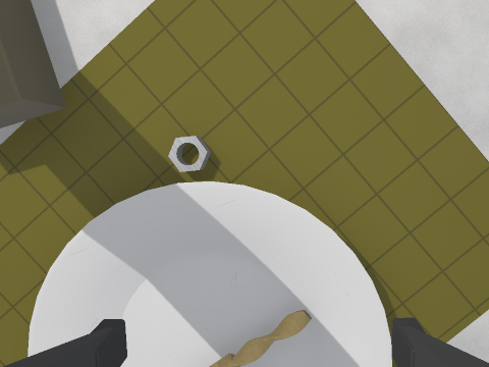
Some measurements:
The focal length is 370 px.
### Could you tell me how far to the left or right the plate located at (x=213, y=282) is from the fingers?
32 mm left

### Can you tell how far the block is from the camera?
179 mm

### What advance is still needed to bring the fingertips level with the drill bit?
70 mm

